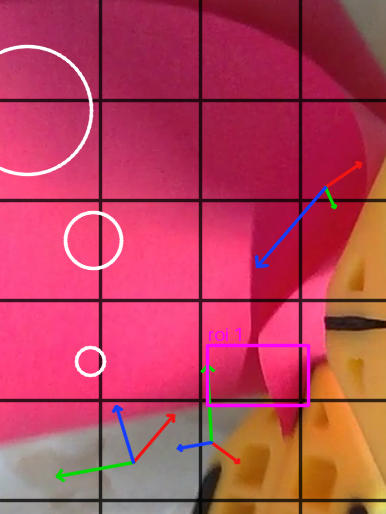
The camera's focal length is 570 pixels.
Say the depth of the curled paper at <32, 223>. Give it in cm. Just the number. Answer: 9.5
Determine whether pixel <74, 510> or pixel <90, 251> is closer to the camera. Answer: pixel <90, 251>
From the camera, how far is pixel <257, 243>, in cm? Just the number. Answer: 10.8
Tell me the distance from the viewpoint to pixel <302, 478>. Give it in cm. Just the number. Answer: 12.0
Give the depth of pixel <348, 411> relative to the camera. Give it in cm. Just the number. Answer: 12.0
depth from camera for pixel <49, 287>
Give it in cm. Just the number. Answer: 10.7
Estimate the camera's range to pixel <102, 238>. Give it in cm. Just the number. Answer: 10.0
